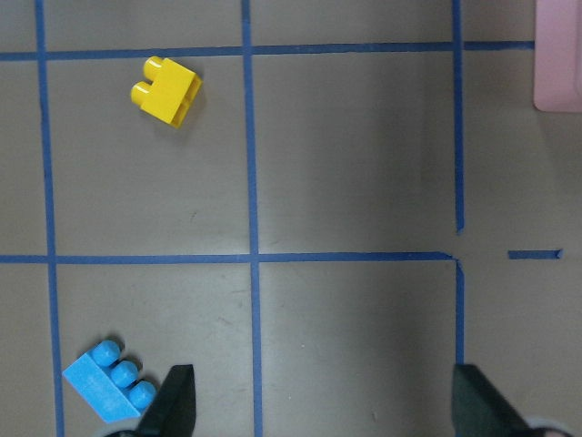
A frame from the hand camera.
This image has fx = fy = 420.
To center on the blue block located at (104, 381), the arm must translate left.
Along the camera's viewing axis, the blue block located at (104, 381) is 47.5 cm out.
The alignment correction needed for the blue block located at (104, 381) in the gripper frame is 22.8 cm left and 16.0 cm down.
